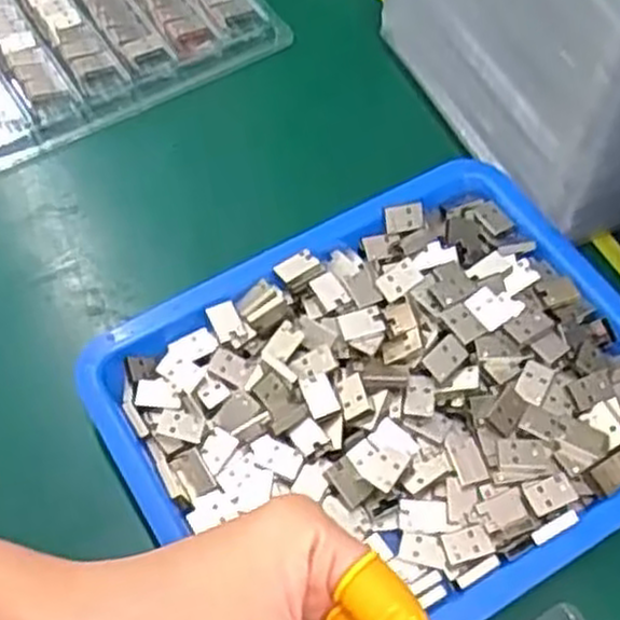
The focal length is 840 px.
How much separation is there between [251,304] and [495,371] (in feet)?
0.344

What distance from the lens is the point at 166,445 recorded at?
0.333 metres

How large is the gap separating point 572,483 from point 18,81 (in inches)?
13.55

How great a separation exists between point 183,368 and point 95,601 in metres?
0.130

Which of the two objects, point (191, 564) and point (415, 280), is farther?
point (415, 280)

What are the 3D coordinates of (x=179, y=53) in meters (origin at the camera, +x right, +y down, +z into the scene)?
(-0.071, -0.140, 0.464)

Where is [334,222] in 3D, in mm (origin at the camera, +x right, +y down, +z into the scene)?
(11, -39, 382)

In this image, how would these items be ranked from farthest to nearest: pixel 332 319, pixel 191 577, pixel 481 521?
pixel 332 319
pixel 481 521
pixel 191 577

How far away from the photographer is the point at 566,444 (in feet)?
1.071

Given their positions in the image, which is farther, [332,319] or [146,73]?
[146,73]

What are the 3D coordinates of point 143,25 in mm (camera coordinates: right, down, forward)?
(-92, -158, 470)

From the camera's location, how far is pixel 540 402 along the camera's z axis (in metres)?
0.336

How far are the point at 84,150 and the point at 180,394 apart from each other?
0.166 m

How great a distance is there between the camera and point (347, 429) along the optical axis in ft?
1.111

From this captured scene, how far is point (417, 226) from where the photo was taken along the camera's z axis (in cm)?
38.6

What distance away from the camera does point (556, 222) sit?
0.387 m

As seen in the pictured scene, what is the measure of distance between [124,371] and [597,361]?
0.640 feet

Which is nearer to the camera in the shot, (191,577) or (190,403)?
(191,577)

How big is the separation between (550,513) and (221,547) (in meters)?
0.133

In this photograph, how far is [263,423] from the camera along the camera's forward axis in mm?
342

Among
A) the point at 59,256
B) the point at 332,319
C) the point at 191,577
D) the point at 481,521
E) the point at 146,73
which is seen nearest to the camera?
the point at 191,577

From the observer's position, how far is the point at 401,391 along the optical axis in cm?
34.2

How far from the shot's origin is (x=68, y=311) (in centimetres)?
38.6
